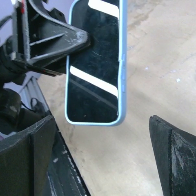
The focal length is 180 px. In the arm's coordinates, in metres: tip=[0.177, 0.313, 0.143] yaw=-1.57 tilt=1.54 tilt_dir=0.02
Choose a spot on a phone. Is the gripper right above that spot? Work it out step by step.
Phone: pixel (93, 61)
Spot straight below the gripper: (115, 127)
Offset right in the image ≈ -0.005 m
Offset up in the image ≈ 0.068 m
Image right, in the arm's axes = (cos(yaw), sin(yaw)) = (cos(-1.57), sin(-1.57)) = (0.001, -1.000)
Image up, in the arm's axes = (-sin(yaw), cos(yaw)) = (1.000, 0.001)
Move = offset right · image right + offset up · image up = -0.005 · (0.001, -1.000) + 0.068 · (1.000, 0.001) = (0.068, 0.005) m
Target = tip + move = (0.177, 0.313) + (0.068, 0.005) = (0.245, 0.318) m
Length of the move = √(0.068² + 0.005²) = 0.068 m
Lined up (within 0.02 m)? 0.068 ≥ 0.02, so no
